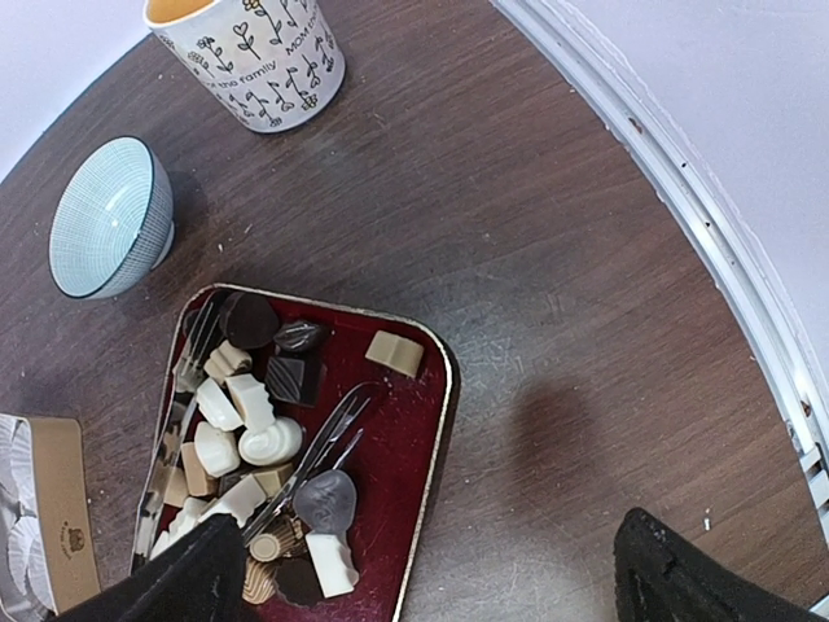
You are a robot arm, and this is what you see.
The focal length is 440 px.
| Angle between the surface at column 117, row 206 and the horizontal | 28 degrees |
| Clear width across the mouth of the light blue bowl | 10.5 centimetres |
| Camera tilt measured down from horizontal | 74 degrees |
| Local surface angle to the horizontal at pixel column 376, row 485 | 3 degrees |
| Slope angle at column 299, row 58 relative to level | 88 degrees |
